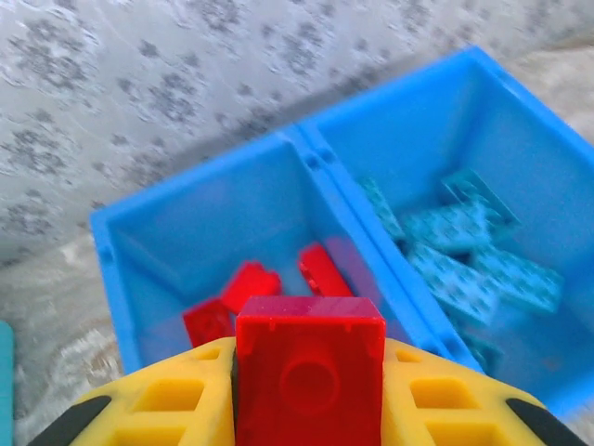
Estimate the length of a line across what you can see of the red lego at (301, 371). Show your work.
Actual size ~ 3.1 cm
Edge pixels: (238, 371), (382, 371)
Size in the image = 382 - 238 = 144 px
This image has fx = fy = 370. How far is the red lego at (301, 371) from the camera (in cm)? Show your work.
Distance = focal length * actual size / size in the image = 370 * 3.1 / 144 = 8.0 cm
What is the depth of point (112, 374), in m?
0.299
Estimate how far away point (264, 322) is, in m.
0.077
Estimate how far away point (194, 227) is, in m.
0.278
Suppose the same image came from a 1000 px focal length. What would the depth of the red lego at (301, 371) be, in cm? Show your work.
Distance = focal length * actual size / size in the image = 1000 * 3.1 / 144 = 21.5 cm
